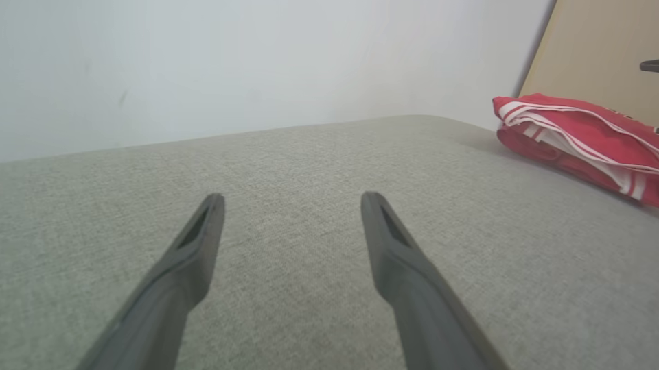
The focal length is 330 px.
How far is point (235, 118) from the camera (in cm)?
50.4
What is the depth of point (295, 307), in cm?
12.0
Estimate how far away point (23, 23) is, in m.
0.305
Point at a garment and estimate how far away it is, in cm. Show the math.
Location: (596, 142)
Endpoints: (591, 183), (616, 113)
Size in the image = √((616 − 591)² + (183 − 113)²) = 74 px
Physical size ≈ 6.2 cm
Distance from the camera = focal length × physical size / size in the image = 330 × 6.2 / 74 = 27.6 cm
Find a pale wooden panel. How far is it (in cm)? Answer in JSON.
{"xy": [624, 15], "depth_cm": 74.3}
